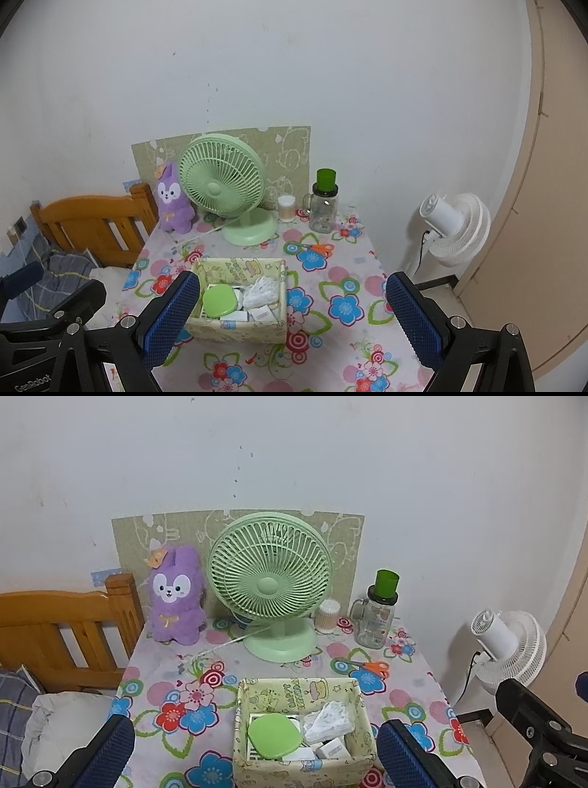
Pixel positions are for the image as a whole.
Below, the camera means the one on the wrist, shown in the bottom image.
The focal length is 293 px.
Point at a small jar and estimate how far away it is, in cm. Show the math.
Position in the image: (328, 616)
Edges: (321, 633), (331, 599)
Span in pixels = √((331 - 321)² + (633 - 599)²) = 35 px
Actual span ≈ 8.9 cm
Depth = focal length · actual span / span in pixels = 293 · 8.9 / 35 = 74.5 cm
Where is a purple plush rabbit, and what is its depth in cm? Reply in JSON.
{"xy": [174, 599], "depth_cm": 62.4}
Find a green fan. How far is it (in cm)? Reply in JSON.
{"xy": [271, 587], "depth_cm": 47.4}
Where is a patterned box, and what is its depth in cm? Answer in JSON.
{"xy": [299, 769], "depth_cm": 34.5}
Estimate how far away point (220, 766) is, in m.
0.437
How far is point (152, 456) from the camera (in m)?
0.513
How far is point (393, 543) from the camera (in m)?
0.655
